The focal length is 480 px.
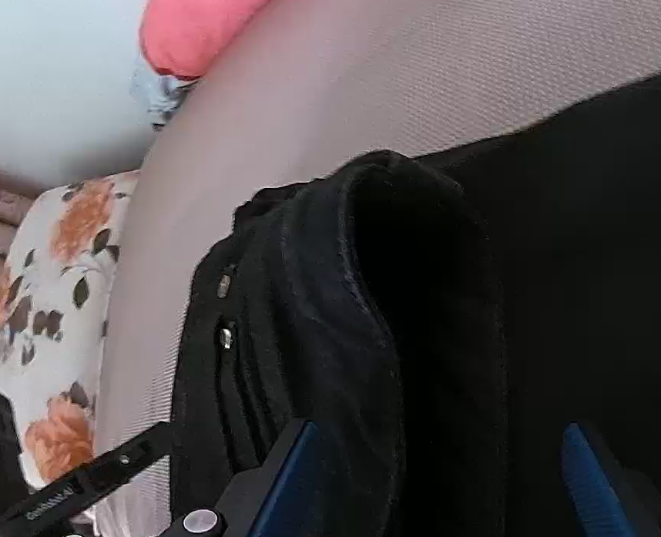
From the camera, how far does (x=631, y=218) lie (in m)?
0.109

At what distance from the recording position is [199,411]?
186mm

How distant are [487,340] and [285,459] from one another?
0.069 metres

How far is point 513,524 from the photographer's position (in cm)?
11.2

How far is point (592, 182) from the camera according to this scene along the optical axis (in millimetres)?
122

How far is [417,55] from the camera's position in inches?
8.97

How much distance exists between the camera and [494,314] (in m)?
0.134

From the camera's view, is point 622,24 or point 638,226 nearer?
point 638,226

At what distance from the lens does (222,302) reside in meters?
0.193

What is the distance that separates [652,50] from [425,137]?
104mm

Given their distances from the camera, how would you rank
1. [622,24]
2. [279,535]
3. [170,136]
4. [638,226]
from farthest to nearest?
1. [170,136]
2. [622,24]
3. [638,226]
4. [279,535]

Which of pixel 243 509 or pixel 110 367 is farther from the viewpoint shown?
pixel 110 367

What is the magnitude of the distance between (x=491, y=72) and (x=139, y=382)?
0.450 metres

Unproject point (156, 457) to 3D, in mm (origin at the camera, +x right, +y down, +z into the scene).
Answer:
(-110, 108, 257)

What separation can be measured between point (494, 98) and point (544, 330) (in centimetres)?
10.2

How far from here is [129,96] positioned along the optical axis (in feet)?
2.596

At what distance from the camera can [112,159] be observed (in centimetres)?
98.3

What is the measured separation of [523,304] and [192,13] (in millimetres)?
566

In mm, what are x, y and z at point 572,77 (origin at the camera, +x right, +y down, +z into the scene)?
(84, -72, 147)

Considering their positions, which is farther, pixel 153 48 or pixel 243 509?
pixel 153 48

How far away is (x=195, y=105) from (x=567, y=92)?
0.557 metres

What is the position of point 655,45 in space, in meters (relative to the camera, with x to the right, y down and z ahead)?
(0.105, -0.080, 0.121)

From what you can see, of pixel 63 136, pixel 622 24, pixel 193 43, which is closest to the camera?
pixel 622 24
